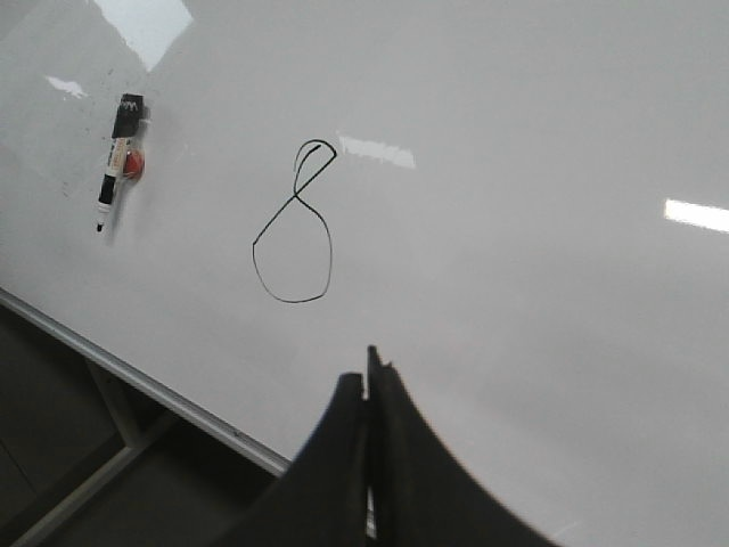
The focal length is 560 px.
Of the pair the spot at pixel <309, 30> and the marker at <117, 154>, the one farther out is the marker at <117, 154>.
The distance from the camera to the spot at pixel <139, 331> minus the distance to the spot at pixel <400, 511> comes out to fifty centimetres.
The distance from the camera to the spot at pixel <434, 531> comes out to six centimetres.
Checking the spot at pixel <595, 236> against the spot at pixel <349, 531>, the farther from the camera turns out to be the spot at pixel <595, 236>.
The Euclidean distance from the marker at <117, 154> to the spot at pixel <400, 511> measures fifty-six centimetres.
